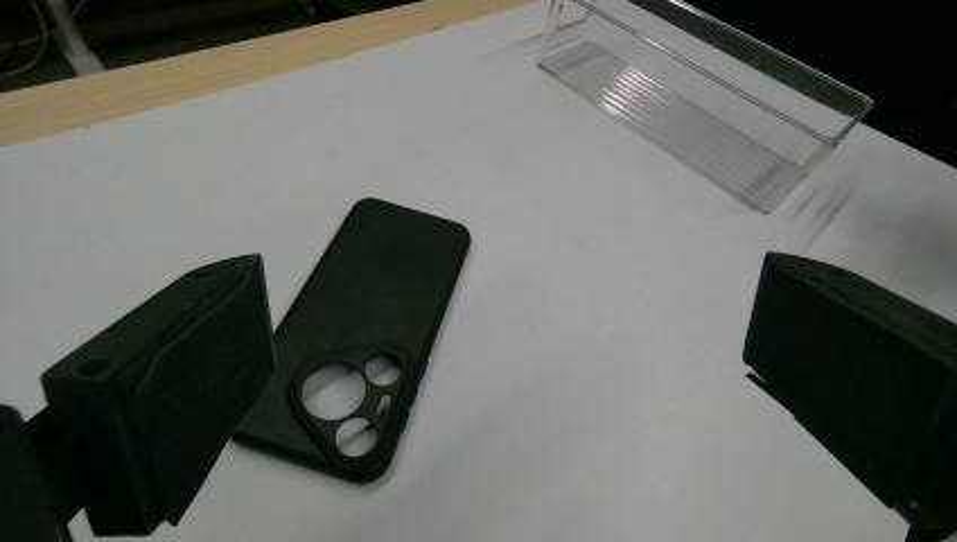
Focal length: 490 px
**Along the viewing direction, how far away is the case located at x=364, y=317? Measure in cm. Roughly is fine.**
26 centimeters.

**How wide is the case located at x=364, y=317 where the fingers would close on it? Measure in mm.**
74 millimeters.

